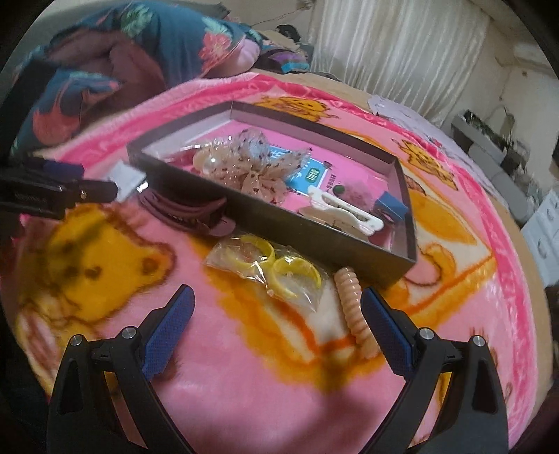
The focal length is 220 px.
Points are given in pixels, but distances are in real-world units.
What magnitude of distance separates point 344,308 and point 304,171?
0.561ft

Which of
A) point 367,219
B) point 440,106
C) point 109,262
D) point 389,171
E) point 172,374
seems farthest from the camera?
point 440,106

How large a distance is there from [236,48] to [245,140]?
537 mm

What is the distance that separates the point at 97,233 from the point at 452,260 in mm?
392

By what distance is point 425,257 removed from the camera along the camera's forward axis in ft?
0.665

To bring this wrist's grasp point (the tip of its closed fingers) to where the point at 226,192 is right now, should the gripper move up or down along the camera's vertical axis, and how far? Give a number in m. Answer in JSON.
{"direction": "up", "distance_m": 0.064}

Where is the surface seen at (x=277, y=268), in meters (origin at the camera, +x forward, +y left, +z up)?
(0.141, 0.000, -0.026)

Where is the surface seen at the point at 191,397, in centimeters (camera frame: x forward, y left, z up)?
(8.5, 4.7, -9.3)

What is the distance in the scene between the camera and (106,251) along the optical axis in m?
0.132

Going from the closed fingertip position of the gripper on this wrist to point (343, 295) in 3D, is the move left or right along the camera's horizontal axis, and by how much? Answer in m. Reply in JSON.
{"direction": "right", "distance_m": 0.047}

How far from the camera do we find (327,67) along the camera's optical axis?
202.5 centimetres

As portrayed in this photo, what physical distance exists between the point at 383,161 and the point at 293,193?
18.5 centimetres

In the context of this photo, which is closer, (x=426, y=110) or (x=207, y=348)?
(x=207, y=348)

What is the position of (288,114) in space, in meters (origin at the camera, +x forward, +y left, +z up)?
(0.318, -0.018, 0.191)

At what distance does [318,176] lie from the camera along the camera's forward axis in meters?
0.252

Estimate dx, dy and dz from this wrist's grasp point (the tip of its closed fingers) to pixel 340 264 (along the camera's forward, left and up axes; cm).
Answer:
(3.4, -4.9, 0.9)

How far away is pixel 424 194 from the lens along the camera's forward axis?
1.018 feet

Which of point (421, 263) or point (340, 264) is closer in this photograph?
point (340, 264)

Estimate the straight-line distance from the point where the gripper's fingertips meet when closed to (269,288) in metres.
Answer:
0.009

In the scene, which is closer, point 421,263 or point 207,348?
point 207,348

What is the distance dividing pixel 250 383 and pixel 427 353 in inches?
3.65

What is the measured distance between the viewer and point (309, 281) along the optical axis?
0.472 ft

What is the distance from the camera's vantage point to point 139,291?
11.9 cm

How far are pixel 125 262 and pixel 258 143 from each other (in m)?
0.171

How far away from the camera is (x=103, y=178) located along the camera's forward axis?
189 millimetres

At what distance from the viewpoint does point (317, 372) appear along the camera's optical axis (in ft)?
0.356

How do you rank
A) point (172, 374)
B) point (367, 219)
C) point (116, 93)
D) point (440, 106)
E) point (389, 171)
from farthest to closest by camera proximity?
point (440, 106), point (116, 93), point (389, 171), point (367, 219), point (172, 374)
